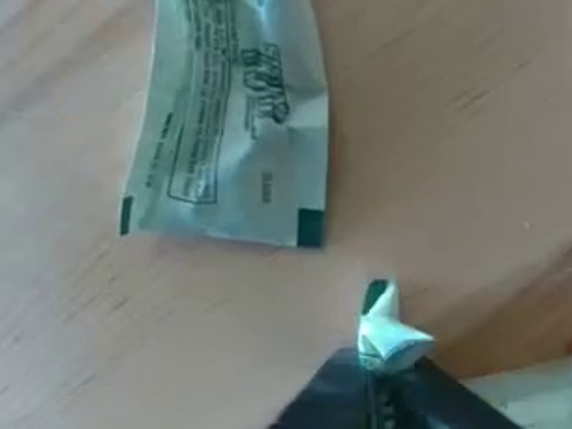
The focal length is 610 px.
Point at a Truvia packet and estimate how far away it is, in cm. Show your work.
Location: (231, 162)
Endpoints: (150, 82), (326, 92)
Span in the image = sqrt((326 - 150)^2 + (92 - 82)^2) = 176 px
True span ≈ 2.6 cm
Distance from the camera = focal length * true span / span in the image = 610 * 2.6 / 176 = 9.0 cm
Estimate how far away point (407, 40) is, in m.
0.089
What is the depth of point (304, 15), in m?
0.087
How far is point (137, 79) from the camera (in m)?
0.092
